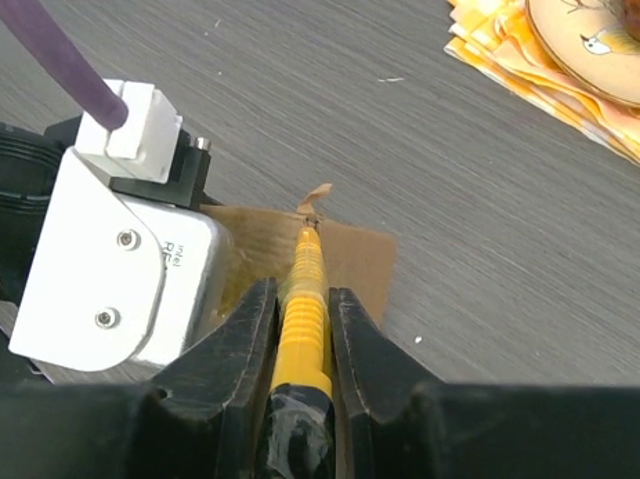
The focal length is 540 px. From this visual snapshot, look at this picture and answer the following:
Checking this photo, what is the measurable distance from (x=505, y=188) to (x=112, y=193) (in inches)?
14.22

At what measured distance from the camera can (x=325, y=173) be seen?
17.71 inches

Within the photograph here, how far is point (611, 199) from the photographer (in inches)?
16.62

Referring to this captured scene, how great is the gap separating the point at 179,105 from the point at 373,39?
19.3 centimetres

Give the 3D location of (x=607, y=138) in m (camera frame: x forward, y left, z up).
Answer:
(0.439, -0.233, 0.082)

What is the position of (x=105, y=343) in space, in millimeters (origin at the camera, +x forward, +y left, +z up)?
(130, 52, -25)

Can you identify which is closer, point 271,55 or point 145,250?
point 145,250

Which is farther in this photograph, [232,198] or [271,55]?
[271,55]

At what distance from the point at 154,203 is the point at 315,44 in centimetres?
42.0

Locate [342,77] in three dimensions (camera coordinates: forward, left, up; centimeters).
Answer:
(49.4, -2.0, 14.8)

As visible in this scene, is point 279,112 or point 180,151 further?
point 279,112

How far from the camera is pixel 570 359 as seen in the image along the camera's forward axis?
0.37 metres

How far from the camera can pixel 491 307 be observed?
391 mm

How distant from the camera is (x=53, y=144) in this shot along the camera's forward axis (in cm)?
18.7

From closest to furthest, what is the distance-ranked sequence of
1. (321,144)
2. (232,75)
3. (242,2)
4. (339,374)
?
1. (339,374)
2. (321,144)
3. (232,75)
4. (242,2)

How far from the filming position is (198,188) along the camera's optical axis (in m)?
0.14

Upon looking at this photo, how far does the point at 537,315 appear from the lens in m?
0.39

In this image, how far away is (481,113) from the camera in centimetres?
46.6

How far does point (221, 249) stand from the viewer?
14.4 centimetres

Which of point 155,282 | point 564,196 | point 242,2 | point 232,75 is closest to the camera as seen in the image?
point 155,282

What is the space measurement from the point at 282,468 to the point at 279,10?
53.0 cm

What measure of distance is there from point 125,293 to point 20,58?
51.3cm

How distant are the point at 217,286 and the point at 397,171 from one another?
31.8cm
